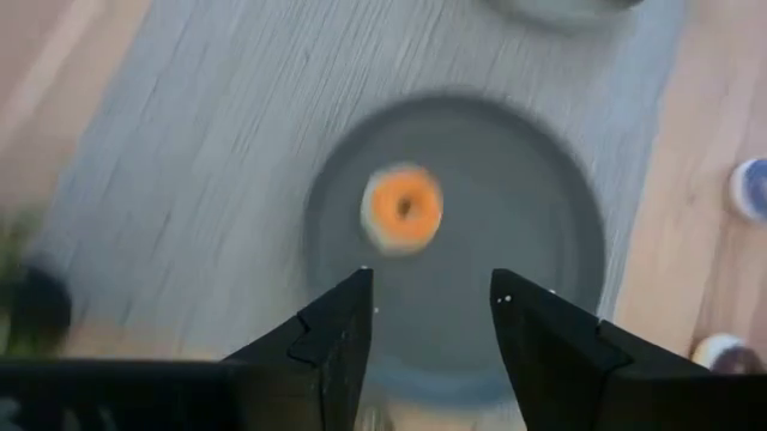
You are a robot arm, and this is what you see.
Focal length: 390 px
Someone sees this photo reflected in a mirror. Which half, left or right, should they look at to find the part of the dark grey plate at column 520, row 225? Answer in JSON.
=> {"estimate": "left"}
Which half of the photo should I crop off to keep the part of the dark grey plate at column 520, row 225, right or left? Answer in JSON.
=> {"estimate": "left"}
